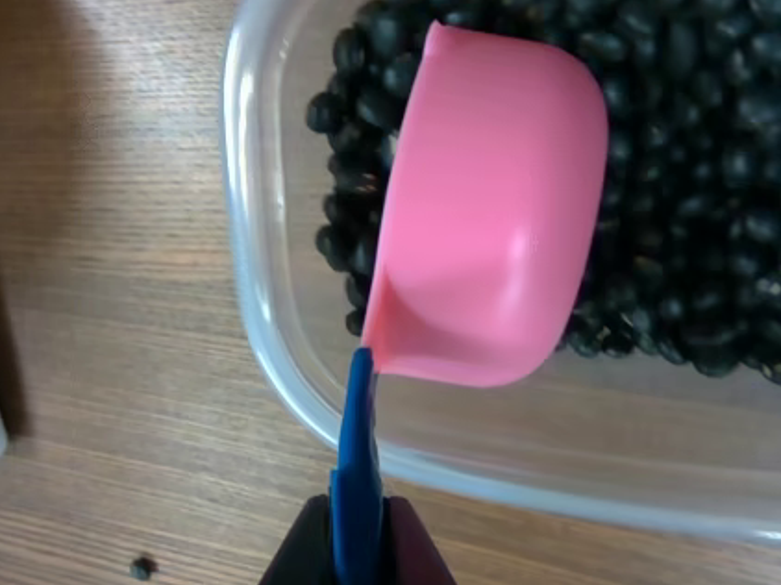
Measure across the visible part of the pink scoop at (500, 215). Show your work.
Physical span ~ 4.1 cm
Opposite edges: (387, 193), (590, 234)
Apparent span = sqrt((590 - 387)**2 + (234 - 193)**2) = 207 px
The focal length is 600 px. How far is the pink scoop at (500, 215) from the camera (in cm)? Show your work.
Distance = focal length * physical span / apparent span = 600 * 4.1 / 207 = 11.9 cm
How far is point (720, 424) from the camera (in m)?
0.176
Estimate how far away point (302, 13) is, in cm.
11.4
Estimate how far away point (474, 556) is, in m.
0.217
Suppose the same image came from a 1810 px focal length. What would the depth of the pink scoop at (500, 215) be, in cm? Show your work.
Distance = focal length * physical span / apparent span = 1810 * 4.1 / 207 = 35.9 cm
